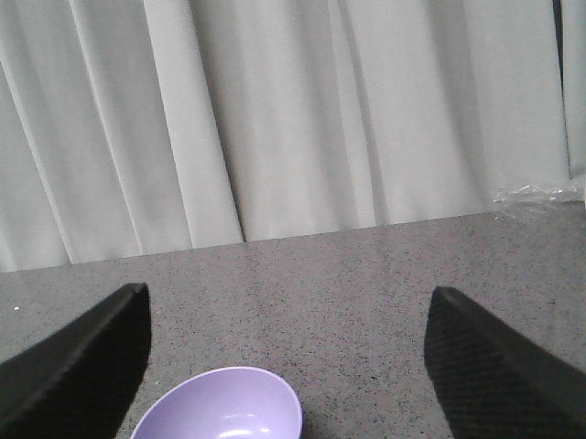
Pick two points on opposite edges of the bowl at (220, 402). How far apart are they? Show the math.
Actual size ≈ 12.4 cm
Opposite edges: (155, 402), (299, 402)
Size in the image = 299 − 155 = 144 px
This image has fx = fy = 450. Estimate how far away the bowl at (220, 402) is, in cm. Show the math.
Distance = focal length × actual size ÷ size in the image = 450 × 12.4 ÷ 144 = 38.8 cm
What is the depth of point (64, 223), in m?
0.804
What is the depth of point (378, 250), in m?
0.697
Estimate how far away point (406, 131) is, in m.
0.740
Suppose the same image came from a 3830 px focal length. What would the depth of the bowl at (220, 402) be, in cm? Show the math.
Distance = focal length × actual size ÷ size in the image = 3830 × 12.4 ÷ 144 = 329.8 cm
